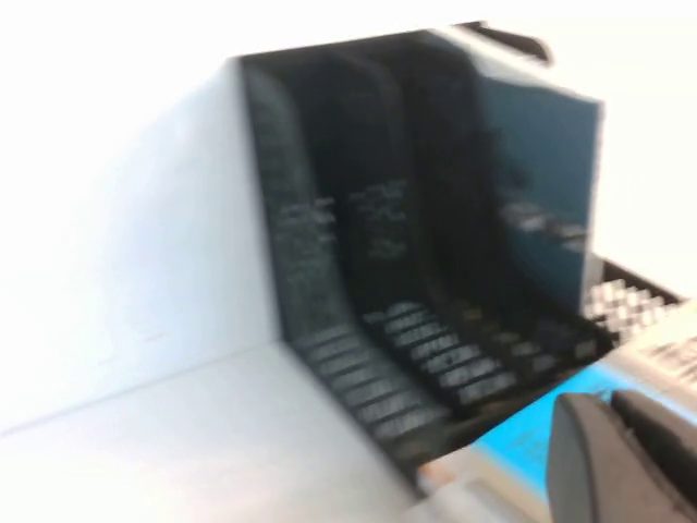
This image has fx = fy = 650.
Looking at this photo, what's the depth of the spot at pixel (x=131, y=44)?
(a) 292 mm (b) 477 mm
b
what depth is the spot at pixel (x=398, y=165) at
(a) 292 mm (b) 80 mm (c) 153 mm (d) 557 mm
d
How far does the camera sit from the spot at pixel (x=572, y=110)?
(a) 491 mm (b) 291 mm
a
how far away is the spot at pixel (x=27, y=371) from the camera in this shot
(a) 538 mm (b) 291 mm (c) 1842 mm (d) 996 mm
a
distance from camera to the spot at pixel (x=174, y=121)?
(a) 1112 mm (b) 517 mm (c) 240 mm
b
